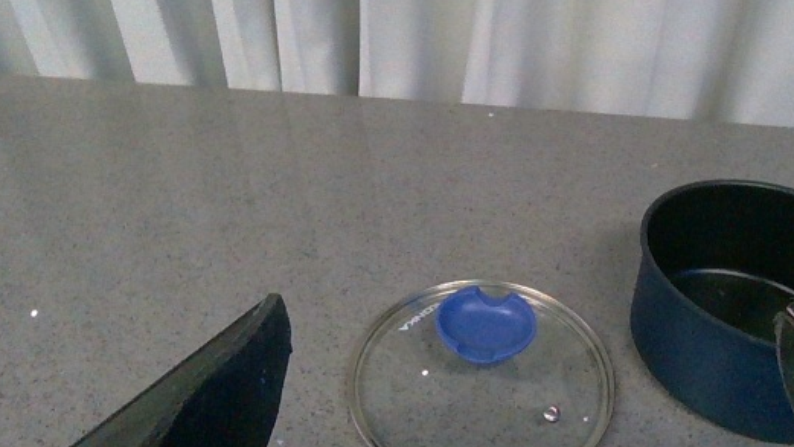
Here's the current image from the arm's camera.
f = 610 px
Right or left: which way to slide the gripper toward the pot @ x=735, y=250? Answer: Right
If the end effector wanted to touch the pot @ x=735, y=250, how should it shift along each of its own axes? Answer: 19.5 centimeters right, 20.4 centimeters down, 30.5 centimeters forward
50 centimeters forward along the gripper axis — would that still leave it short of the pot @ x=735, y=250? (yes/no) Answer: No
